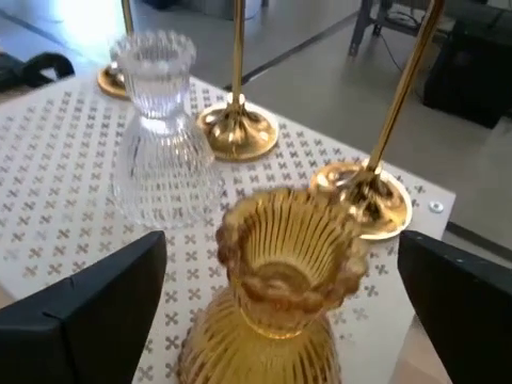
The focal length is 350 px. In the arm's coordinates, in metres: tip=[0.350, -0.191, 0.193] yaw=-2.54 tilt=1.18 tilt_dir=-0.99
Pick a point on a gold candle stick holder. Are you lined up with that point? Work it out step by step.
Gold candle stick holder: pixel (111, 79)
Spot straight below the gripper: (290, 247)
Error right in the image ≈ -0.134 m
Error up in the image ≈ 0.211 m
Image right, in the arm's axes = (cos(yaw), sin(yaw)) = (cos(-2.54), sin(-2.54)) = (-0.824, -0.566)
Image up, in the arm's axes = (-sin(yaw), cos(yaw)) = (0.566, -0.824)
Move = error right × image right + error up × image up = -0.134 × (-0.824, -0.566) + 0.211 × (0.566, -0.824) = (0.230, -0.098) m
Target = tip + move = (0.350, -0.191) + (0.230, -0.098) = (0.580, -0.289) m
Distance to move = √(0.230² + (-0.098)²) = 0.250 m
Lined up (within 0.02 m)? 0.250 ≥ 0.02, so no
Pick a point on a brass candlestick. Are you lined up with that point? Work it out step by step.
Brass candlestick: pixel (362, 186)
Spot straight below the gripper: (290, 247)
Error right in the image ≈ 0.055 m
Error up in the image ≈ 0.087 m
Image right, in the arm's axes = (cos(yaw), sin(yaw)) = (cos(-2.54), sin(-2.54)) = (-0.824, -0.566)
Image up, in the arm's axes = (-sin(yaw), cos(yaw)) = (0.566, -0.824)
Move = error right × image right + error up × image up = 0.055 × (-0.824, -0.566) + 0.087 × (0.566, -0.824) = (0.004, -0.103) m
Target = tip + move = (0.350, -0.191) + (0.004, -0.103) = (0.354, -0.294) m
Distance to move = √(0.004² + (-0.103)²) = 0.103 m
Lined up (within 0.02 m)? 0.103 ≥ 0.02, so no
